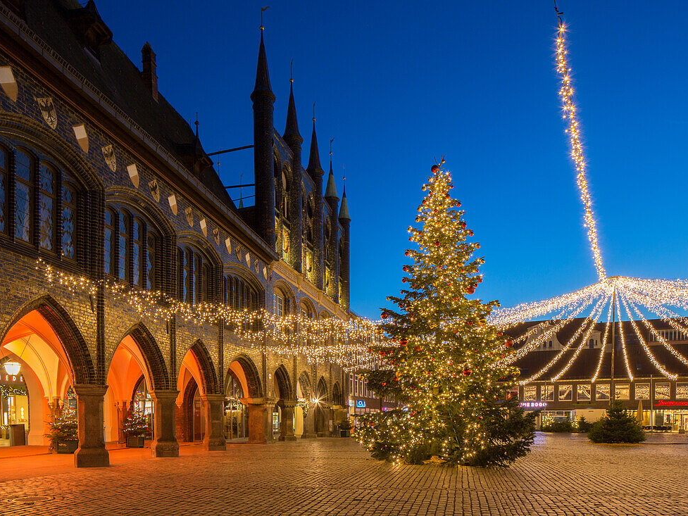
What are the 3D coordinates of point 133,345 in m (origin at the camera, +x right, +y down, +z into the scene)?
(-6.80, 2.82, 22.43)

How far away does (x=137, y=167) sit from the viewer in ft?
65.7

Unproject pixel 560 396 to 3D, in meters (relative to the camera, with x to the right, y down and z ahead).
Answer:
(19.59, 12.53, 62.71)

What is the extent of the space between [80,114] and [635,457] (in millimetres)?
18002

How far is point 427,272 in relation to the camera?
18530mm

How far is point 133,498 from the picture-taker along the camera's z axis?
437 inches

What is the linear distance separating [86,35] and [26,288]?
9879 mm

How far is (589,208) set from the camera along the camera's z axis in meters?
20.9

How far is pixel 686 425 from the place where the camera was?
57.8 m

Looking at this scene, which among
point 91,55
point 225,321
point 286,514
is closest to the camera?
point 286,514

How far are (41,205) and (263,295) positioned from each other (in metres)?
16.8

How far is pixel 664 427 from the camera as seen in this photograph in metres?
53.7

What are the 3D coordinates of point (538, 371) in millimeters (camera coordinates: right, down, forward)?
(18092, 10554, 64615)

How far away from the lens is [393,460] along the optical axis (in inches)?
701

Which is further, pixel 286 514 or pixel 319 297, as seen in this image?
pixel 319 297

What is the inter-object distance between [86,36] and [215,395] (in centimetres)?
1291

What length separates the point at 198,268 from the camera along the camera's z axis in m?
25.1

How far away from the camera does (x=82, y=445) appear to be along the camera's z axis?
55.3ft

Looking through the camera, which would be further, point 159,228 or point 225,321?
point 225,321

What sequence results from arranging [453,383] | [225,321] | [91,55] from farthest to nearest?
[225,321]
[91,55]
[453,383]

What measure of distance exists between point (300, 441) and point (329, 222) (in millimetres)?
17352

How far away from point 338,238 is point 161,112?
77.1ft

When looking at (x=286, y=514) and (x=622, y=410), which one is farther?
(x=622, y=410)
